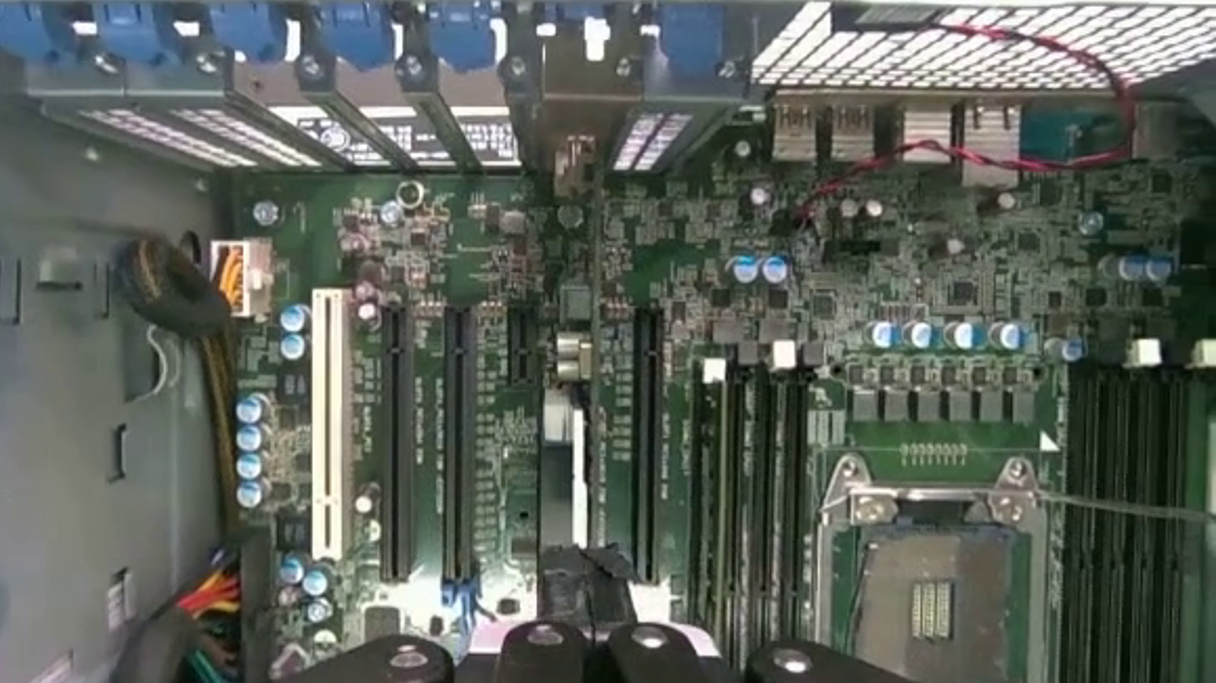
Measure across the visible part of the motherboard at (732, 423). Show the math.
True size ≈ 31.8 cm
Edge pixels: (240, 383), (1201, 463)
Apparent size = sqrt((1201 - 240)^2 + (463 - 383)^2) = 964 px
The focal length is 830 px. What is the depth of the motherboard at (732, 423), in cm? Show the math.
Distance = focal length * true size / apparent size = 830 * 31.8 / 964 = 27.4 cm
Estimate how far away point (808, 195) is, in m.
0.268
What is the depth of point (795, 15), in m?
0.172
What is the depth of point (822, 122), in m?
0.256
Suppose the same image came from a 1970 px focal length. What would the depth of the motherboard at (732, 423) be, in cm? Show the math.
Distance = focal length * true size / apparent size = 1970 * 31.8 / 964 = 65.0 cm
